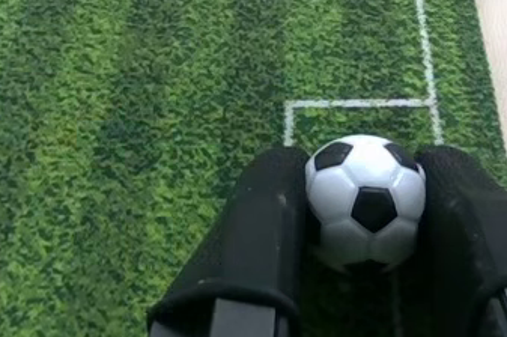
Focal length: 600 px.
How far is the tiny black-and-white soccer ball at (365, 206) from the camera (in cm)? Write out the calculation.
Physical span ≈ 1.9 cm
Edge pixels: (363, 135), (368, 261)
Span in pixels = √((368 − 363)² + (261 − 135)²) = 126 px
Depth = focal length × physical span / span in pixels = 600 × 1.9 / 126 = 9.0 cm
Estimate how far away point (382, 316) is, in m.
0.098
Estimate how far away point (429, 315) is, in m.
0.097
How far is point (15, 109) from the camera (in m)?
0.131
